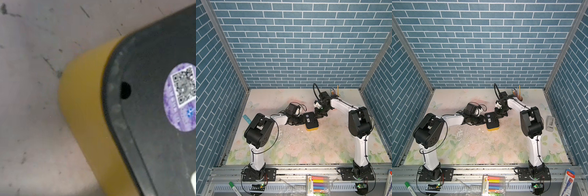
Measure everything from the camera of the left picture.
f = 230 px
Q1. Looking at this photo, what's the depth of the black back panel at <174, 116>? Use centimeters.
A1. Approximately 7.9 centimeters

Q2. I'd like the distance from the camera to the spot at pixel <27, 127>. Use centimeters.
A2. Approximately 9.1 centimeters

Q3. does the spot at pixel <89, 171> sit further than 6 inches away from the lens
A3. No

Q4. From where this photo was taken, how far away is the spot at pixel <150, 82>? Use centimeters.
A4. Approximately 7.4 centimeters

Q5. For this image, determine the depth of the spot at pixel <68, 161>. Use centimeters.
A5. Approximately 9.7 centimeters

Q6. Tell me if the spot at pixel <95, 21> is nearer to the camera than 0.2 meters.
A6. Yes

